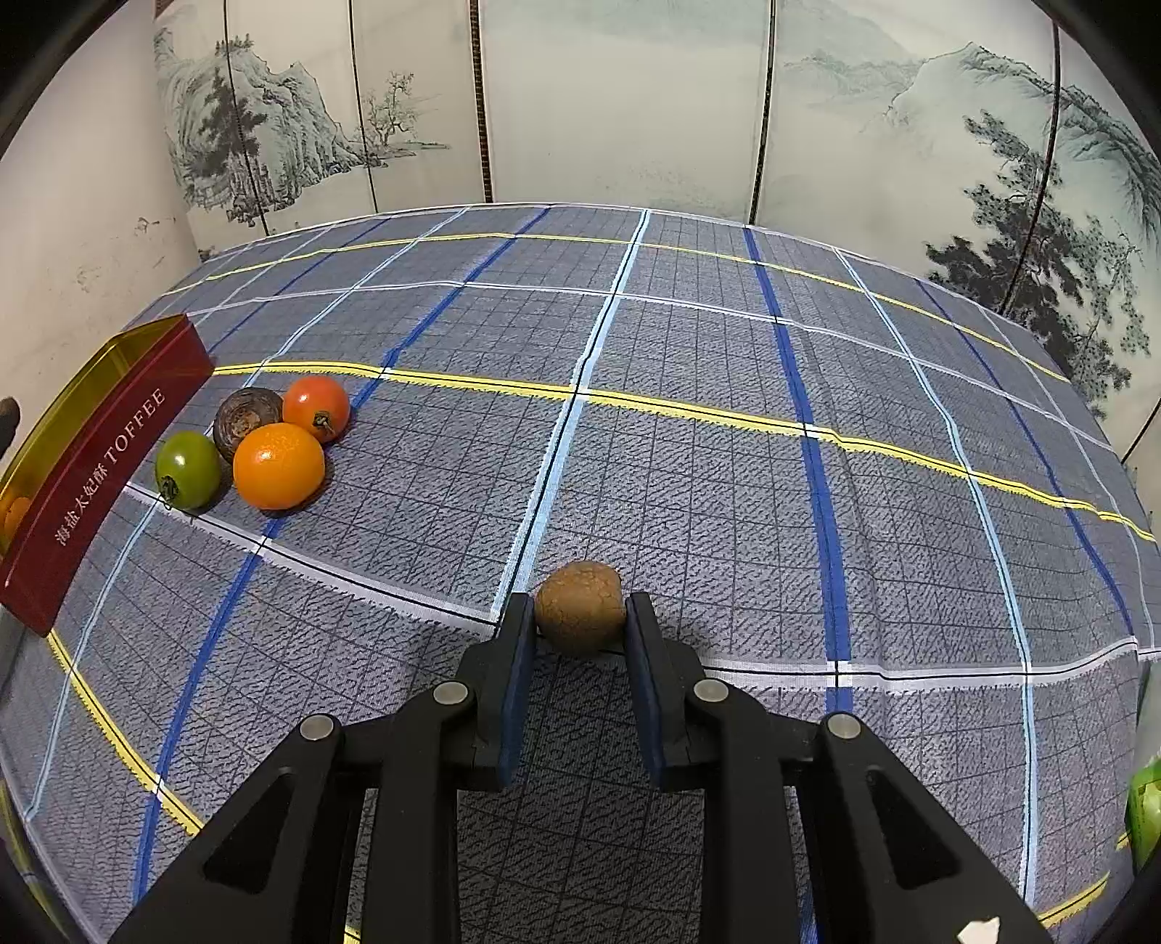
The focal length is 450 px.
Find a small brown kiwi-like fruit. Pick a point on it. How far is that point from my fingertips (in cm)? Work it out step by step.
Where the fingertips would meet: pixel (580, 616), depth ≈ 12.9 cm
Small brown kiwi-like fruit: pixel (578, 597), depth ≈ 10.8 cm
Forward = object depth − fingertip depth = 10.8 − 12.9 = -2.1 cm
Right of the fingertips ≈ -0.1 cm
Down from the fingertips ≈ -1.1 cm
Straight-line distance = √(forward² + right² + down²) = √((-2.1)² + (-0.1)² + (-1.1)²) = 2.4 cm
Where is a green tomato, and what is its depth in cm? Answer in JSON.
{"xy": [195, 486], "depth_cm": 14.2}
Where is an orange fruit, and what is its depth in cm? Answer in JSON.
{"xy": [280, 467], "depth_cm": 13.8}
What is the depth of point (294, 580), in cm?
13.5
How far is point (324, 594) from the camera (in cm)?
13.3
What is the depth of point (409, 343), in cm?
22.9
